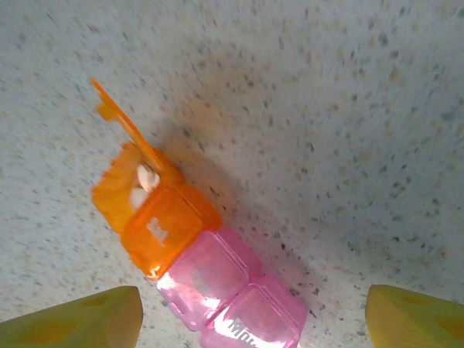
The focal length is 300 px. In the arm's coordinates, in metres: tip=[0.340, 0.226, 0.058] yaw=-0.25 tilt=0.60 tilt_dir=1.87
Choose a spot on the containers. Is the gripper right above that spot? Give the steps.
Containers: at (209, 271)
Going straight down, the gripper lands at: (287, 268)
Gap right in the image ≈ -0.027 m
Gap up in the image ≈ 0.001 m
Image right, in the arm's axes = (cos(yaw), sin(yaw)) = (cos(-0.25), sin(-0.25)) = (0.969, -0.247)
Image up, in the arm's axes = (-sin(yaw), cos(yaw)) = (0.247, 0.969)
Move = gap right × image right + gap up × image up = -0.027 × (0.969, -0.247) + 0.001 × (0.247, 0.969) = (-0.026, 0.008) m
Target = tip + move = (0.340, 0.226) + (-0.026, 0.008) = (0.314, 0.234) m
Distance to move = √((-0.026)² + 0.008²) = 0.027 m
Lined up (within 0.02 m)? 0.027 ≥ 0.02, so no
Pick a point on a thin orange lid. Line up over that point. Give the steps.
Thin orange lid: at (120, 119)
Going straight down, the gripper lands at: (287, 268)
Gap right in the image ≈ -0.045 m
Gap up in the image ≈ 0.059 m
Image right, in the arm's axes = (cos(yaw), sin(yaw)) = (cos(-0.25), sin(-0.25)) = (0.969, -0.247)
Image up, in the arm's axes = (-sin(yaw), cos(yaw)) = (0.247, 0.969)
Move = gap right × image right + gap up × image up = -0.045 × (0.969, -0.247) + 0.059 × (0.247, 0.969) = (-0.029, 0.068) m
Target = tip + move = (0.340, 0.226) + (-0.029, 0.068) = (0.311, 0.294) m
Distance to move = √((-0.029)² + 0.068²) = 0.074 m
Lined up already (within 0.02 m)? 0.074 ≥ 0.02, so no
